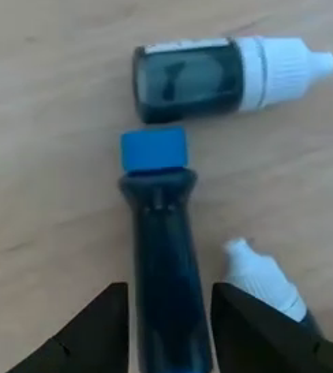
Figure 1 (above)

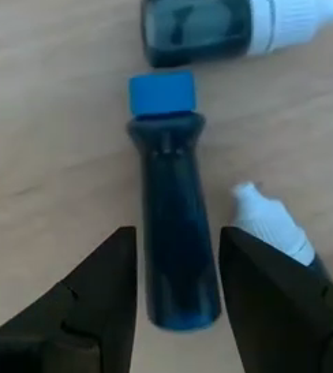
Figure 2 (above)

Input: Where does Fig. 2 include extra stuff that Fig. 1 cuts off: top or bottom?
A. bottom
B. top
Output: A. bottom
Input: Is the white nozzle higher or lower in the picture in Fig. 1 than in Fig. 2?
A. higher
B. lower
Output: B. lower
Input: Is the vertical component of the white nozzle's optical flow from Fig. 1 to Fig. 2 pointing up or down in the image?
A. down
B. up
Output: B. up
